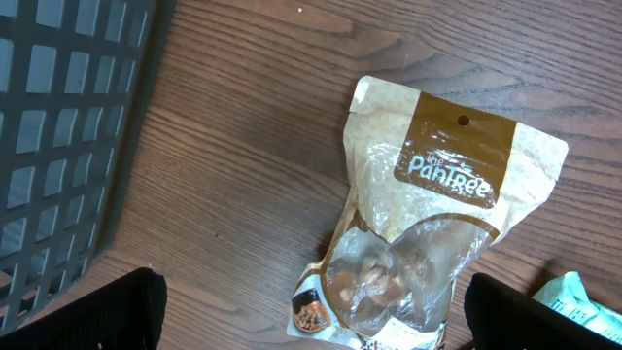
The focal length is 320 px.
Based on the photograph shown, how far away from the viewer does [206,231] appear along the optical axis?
0.308 m

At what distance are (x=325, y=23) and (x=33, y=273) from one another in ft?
0.934

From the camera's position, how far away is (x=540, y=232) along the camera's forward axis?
246 mm

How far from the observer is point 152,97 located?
0.954ft

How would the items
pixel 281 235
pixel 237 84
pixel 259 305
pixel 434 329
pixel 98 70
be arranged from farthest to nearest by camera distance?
pixel 259 305 > pixel 281 235 > pixel 237 84 > pixel 434 329 > pixel 98 70

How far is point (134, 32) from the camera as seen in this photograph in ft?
0.729

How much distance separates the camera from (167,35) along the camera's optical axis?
0.276 meters

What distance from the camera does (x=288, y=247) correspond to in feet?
0.962

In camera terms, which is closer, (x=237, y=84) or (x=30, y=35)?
(x=30, y=35)

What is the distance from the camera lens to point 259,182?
28.6 cm

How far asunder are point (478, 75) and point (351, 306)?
7.99 inches

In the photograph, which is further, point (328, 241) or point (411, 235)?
point (328, 241)

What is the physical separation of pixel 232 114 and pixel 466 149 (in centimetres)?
18.9

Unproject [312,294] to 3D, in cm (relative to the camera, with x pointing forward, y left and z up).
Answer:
(26.1, 0.0, -9.8)

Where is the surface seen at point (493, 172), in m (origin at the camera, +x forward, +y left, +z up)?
(0.208, -0.120, 0.002)

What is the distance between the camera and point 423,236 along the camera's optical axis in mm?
229

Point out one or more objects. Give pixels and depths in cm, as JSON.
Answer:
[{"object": "Pantree pouch", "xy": [437, 224], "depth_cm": 22.5}]

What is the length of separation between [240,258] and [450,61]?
0.819ft
